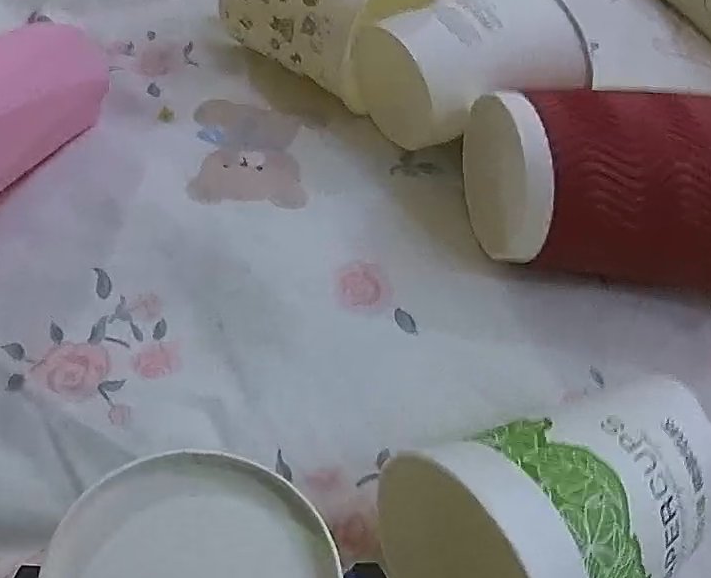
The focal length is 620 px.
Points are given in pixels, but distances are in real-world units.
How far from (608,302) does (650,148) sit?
0.062 m

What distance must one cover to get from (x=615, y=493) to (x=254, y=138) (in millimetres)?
180

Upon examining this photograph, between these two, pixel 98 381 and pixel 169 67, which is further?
pixel 169 67

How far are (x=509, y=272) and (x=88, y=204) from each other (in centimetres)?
15.3

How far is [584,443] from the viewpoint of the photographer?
0.128m

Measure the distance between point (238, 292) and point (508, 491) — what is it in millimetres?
113

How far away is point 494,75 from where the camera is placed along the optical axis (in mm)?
216

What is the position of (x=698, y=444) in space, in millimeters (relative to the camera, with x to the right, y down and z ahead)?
(89, 32, 135)

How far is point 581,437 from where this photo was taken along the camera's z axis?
130 mm

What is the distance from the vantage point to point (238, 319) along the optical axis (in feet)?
0.624

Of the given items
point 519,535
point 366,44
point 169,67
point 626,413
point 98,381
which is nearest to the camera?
point 519,535

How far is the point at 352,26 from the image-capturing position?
21.4 centimetres

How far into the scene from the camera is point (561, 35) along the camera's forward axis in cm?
22.5

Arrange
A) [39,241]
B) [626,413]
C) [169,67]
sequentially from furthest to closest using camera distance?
1. [169,67]
2. [39,241]
3. [626,413]

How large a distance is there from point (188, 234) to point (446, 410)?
4.05 inches

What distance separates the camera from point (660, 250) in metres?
0.199

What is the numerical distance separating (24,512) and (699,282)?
0.810 ft

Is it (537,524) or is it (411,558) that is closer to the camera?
(537,524)

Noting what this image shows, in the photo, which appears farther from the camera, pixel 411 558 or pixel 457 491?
pixel 411 558

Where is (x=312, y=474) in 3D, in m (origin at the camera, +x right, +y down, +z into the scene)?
(-0.011, 0.052, 0.167)

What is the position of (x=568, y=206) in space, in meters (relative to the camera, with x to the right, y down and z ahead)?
(0.068, -0.028, 0.187)

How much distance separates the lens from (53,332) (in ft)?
0.584

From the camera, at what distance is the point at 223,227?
209 mm
